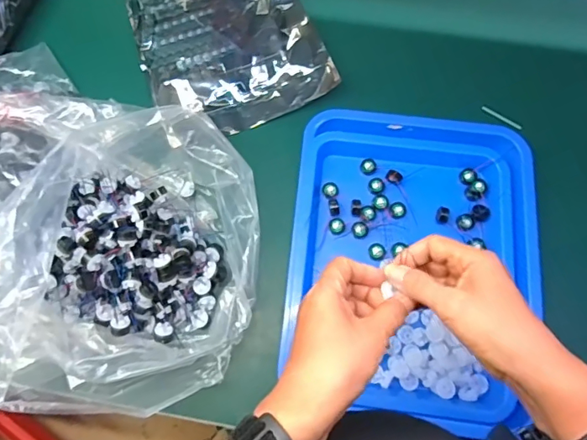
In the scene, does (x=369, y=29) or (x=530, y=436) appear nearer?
(x=530, y=436)

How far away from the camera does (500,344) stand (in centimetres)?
33.6

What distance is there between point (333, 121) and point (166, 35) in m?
0.284

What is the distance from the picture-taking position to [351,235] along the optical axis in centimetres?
63.0

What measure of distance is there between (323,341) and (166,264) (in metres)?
0.281

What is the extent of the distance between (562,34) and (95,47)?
0.779 meters

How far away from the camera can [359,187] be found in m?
0.650

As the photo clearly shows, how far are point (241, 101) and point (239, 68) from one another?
0.047 meters

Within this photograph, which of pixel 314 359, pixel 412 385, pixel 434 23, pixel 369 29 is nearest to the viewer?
pixel 314 359

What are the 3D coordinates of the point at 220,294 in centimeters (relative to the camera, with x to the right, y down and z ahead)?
(-9.2, 9.2, 60.7)

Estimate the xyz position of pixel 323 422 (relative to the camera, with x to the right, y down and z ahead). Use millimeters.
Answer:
(18, 126, 313)

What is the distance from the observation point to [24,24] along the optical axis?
0.743 m

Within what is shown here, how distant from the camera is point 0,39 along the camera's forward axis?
682 millimetres

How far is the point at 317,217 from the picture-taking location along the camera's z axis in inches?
25.01

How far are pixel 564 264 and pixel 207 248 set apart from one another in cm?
46.2

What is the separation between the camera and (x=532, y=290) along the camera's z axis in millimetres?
601

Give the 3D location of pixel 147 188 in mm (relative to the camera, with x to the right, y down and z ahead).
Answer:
(-189, -41, 610)

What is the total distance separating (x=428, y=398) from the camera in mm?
576

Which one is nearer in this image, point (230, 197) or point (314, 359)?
point (314, 359)

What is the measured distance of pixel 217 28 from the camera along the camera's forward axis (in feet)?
2.288

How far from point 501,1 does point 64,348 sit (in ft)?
2.677

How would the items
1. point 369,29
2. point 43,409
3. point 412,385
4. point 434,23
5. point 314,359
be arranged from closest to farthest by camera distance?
point 314,359
point 43,409
point 412,385
point 369,29
point 434,23

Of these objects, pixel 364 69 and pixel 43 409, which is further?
pixel 364 69
